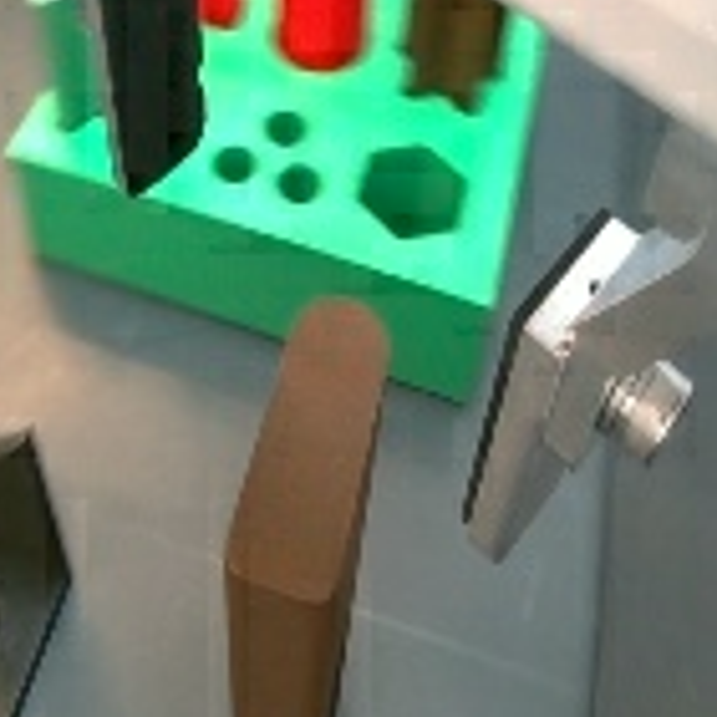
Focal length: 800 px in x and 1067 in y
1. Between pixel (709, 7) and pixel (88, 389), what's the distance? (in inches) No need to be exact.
roughly 13 inches
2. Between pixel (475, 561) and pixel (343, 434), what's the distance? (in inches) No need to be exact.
roughly 7 inches
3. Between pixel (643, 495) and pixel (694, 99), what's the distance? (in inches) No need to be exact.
roughly 11 inches
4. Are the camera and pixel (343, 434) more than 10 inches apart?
no
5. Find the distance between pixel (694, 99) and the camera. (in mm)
roughly 76 millimeters
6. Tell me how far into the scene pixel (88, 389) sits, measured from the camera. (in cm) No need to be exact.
roughly 36 centimeters
